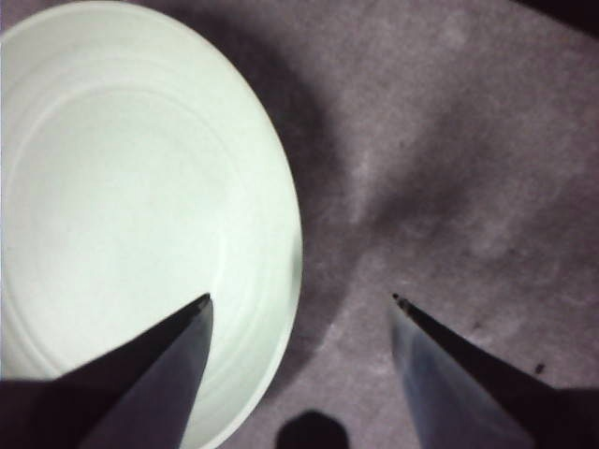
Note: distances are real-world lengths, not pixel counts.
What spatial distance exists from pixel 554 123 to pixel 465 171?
1.27 inches

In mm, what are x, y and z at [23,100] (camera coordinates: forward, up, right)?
(199, 58, -133)

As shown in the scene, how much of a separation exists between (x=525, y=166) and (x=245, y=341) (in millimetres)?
129

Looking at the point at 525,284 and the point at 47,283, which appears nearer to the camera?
the point at 525,284

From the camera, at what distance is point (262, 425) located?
186mm

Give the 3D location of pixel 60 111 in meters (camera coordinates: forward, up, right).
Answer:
(0.203, 0.053, -0.118)

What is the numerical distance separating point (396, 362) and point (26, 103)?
0.201m

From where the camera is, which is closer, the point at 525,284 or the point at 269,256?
the point at 525,284

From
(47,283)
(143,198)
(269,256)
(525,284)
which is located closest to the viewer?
(525,284)

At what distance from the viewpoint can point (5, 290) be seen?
0.739ft

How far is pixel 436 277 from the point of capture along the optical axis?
6.28 inches

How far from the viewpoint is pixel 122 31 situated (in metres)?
0.173

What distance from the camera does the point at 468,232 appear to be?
0.155 m

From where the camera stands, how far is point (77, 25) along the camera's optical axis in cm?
17.8

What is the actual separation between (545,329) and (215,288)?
13.1cm

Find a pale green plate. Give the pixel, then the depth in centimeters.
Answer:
(121,206), 20.2 centimeters

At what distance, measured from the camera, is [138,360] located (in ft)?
0.287

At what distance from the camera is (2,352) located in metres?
0.218
